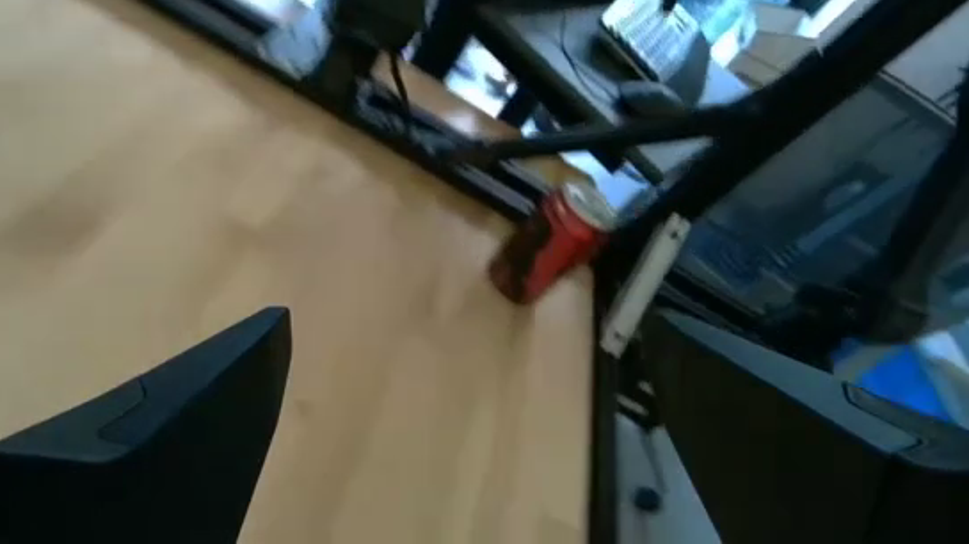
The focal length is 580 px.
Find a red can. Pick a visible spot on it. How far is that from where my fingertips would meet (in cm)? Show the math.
Where the fingertips would meet: pixel (465, 330), depth ≈ 11.0 cm
Red can: pixel (559, 239), depth ≈ 49.9 cm
Forward = object depth − fingertip depth = 49.9 − 11.0 = 38.9 cm
Right of the fingertips ≈ 11.7 cm
Down from the fingertips ≈ -1.1 cm
Distance = √(forward² + right² + down²) = √(38.9² + 11.7² + (-1.1)²) = 40.6 cm
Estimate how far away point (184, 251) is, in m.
0.431
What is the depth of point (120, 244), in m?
0.410
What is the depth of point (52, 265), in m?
0.379
